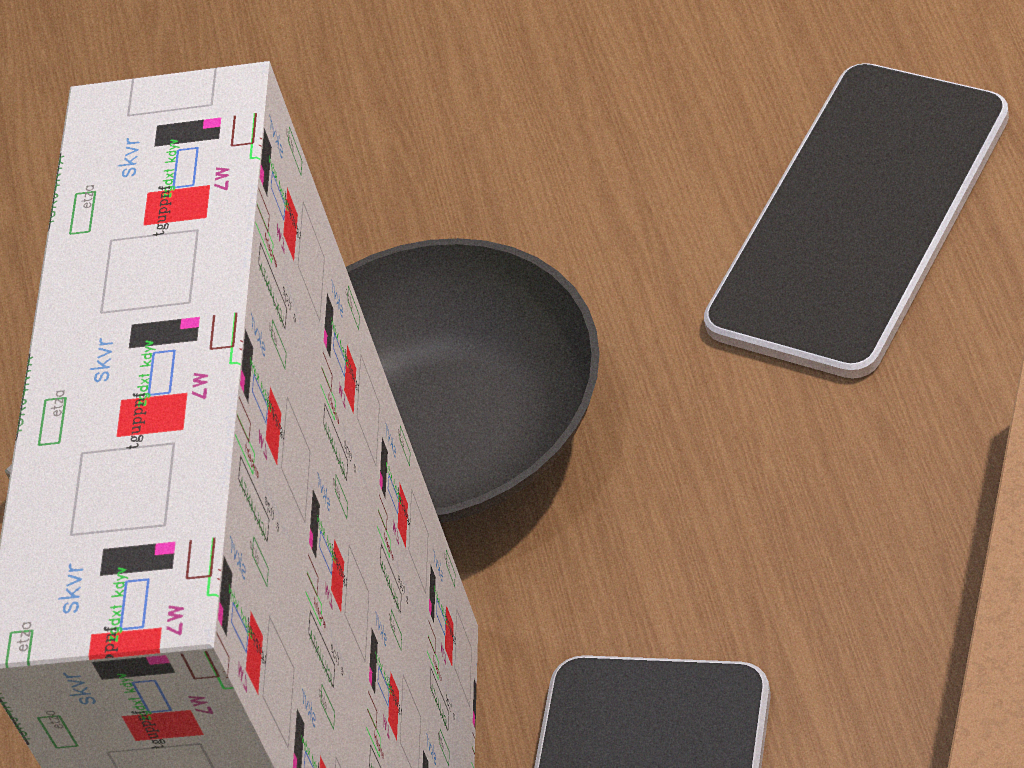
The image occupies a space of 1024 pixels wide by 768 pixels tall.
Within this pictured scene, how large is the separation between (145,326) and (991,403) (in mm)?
401

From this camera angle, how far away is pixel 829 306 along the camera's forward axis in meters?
1.063

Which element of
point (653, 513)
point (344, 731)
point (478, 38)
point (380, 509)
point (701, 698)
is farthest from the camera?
point (478, 38)

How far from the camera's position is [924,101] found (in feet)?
3.665

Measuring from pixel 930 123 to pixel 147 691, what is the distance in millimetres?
525

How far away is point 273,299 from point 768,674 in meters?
0.291

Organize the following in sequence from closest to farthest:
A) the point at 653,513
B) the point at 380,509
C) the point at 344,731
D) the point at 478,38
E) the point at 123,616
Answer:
1. the point at 123,616
2. the point at 344,731
3. the point at 380,509
4. the point at 653,513
5. the point at 478,38

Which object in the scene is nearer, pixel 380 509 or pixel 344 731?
pixel 344 731

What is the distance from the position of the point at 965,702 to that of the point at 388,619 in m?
0.188

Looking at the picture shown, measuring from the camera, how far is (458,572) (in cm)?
103.0

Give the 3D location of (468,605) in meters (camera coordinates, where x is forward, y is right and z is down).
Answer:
(0.999, -0.015, 0.078)

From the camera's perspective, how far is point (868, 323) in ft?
3.458

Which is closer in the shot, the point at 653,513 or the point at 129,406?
the point at 129,406

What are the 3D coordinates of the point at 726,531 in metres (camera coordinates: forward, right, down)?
(1.019, 0.077, 0.053)

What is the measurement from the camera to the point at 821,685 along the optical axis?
3.187 ft

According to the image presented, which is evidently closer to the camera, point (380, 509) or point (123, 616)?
point (123, 616)

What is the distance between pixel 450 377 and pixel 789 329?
0.430ft

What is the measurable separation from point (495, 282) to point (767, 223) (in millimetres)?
108

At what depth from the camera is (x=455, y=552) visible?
3.399ft

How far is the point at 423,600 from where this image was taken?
36.26 inches

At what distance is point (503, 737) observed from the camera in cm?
98.3

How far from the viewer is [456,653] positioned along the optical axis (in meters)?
0.967

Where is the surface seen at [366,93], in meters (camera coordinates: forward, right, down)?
(1.192, -0.061, -0.123)
